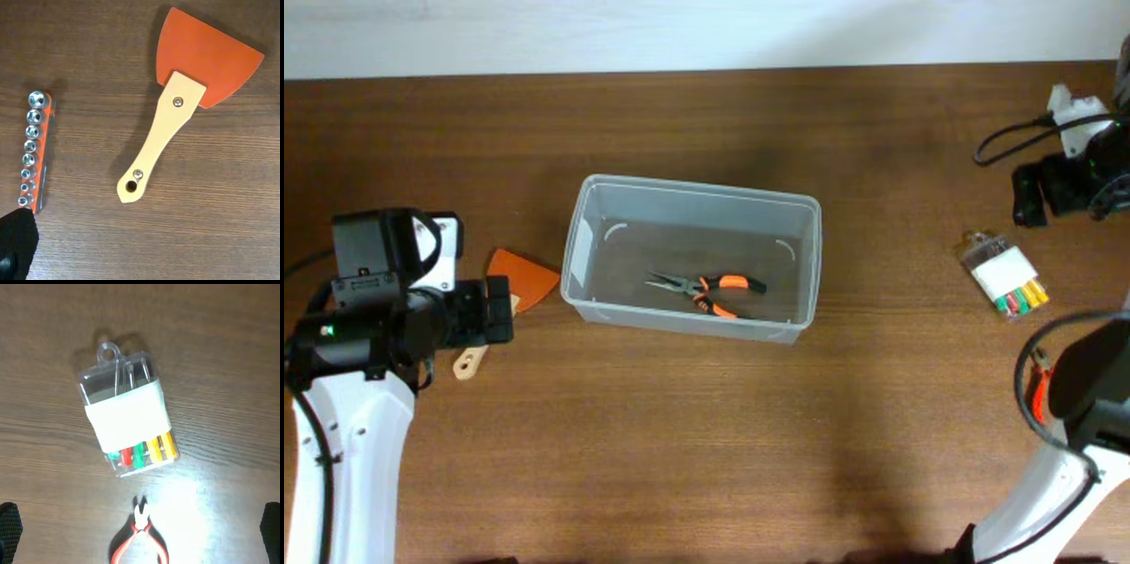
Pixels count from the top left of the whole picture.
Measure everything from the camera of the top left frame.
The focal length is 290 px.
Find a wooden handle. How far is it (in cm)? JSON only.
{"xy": [188, 93], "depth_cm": 26.4}
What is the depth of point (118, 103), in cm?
28.3
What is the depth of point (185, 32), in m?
0.27
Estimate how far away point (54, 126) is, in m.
0.28
